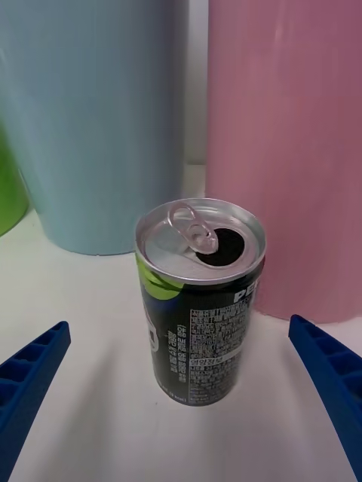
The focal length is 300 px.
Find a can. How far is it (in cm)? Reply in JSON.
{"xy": [199, 276], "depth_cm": 10.2}
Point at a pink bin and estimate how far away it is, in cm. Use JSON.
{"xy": [286, 101], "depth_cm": 12.6}
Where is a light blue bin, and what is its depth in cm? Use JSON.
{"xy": [94, 117], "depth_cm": 19.1}
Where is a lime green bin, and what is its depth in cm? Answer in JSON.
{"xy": [13, 198], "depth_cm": 29.7}
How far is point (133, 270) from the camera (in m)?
0.249
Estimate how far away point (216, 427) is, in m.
0.155
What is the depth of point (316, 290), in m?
0.184
